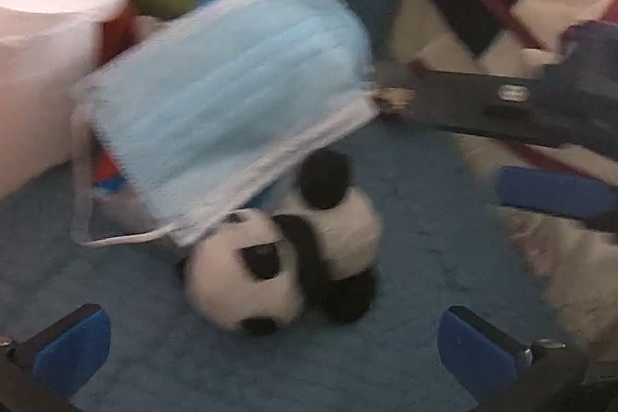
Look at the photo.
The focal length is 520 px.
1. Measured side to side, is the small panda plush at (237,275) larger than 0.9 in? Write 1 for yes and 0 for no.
1
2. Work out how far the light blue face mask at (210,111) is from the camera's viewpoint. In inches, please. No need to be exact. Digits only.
10
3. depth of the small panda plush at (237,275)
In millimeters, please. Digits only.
226
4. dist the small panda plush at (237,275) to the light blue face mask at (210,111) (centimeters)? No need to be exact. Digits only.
8
